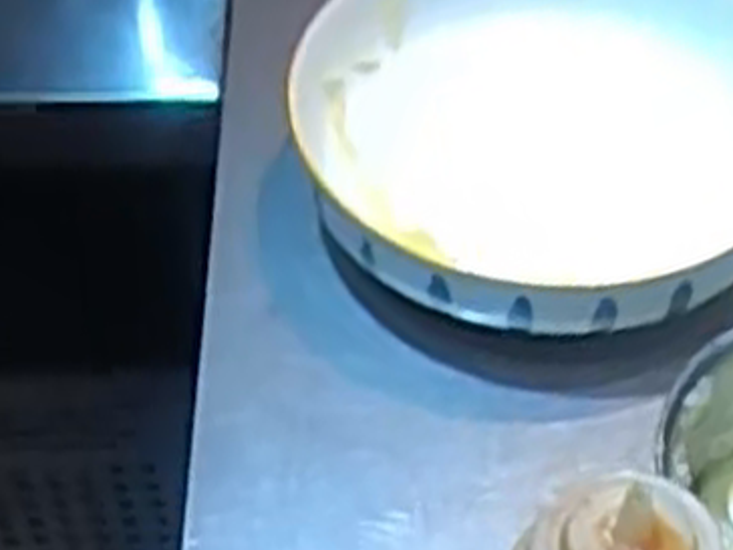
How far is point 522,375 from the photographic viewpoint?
682mm

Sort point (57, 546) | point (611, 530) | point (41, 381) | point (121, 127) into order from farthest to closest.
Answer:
point (57, 546)
point (41, 381)
point (121, 127)
point (611, 530)

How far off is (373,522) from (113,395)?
1.179 ft

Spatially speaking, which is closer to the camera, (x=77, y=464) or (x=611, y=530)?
(x=611, y=530)

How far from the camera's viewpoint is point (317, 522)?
25.34 inches

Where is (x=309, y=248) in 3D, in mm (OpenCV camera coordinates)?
(-26, -12, 748)

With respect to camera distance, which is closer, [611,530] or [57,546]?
[611,530]

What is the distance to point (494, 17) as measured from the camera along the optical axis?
31.64 inches

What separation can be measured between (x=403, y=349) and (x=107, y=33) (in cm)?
23.5

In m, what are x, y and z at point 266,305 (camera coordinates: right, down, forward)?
(-0.044, 0.014, 0.735)

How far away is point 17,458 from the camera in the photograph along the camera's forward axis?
101.7cm

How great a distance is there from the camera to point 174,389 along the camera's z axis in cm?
95.7

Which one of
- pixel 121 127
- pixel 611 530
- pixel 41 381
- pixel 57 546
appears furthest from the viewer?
pixel 57 546

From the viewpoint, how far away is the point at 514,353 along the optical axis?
680 mm

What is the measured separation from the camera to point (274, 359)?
0.709 metres

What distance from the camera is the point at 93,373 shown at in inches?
37.60

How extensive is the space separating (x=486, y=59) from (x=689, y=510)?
395mm

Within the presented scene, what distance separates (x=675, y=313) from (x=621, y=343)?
0.027 m

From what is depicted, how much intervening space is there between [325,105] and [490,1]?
0.326 ft

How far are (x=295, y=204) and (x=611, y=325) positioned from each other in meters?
0.188

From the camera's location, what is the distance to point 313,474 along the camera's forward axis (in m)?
0.666

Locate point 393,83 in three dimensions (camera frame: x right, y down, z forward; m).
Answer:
(0.014, -0.093, 0.802)

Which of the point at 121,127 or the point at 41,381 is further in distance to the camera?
the point at 41,381
